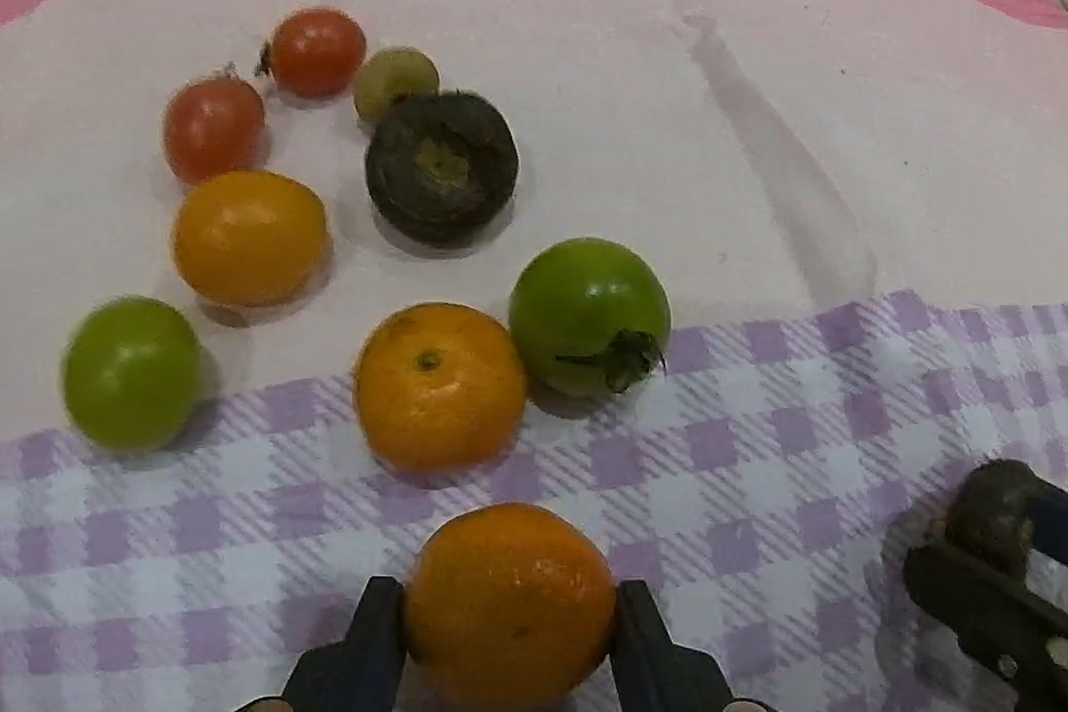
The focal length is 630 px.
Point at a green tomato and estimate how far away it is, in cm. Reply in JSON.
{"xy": [589, 315], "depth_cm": 12.6}
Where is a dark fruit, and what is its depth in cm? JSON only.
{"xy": [441, 162], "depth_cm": 14.6}
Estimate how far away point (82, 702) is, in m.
0.119
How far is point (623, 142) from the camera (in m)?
0.181
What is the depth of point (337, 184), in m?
0.168
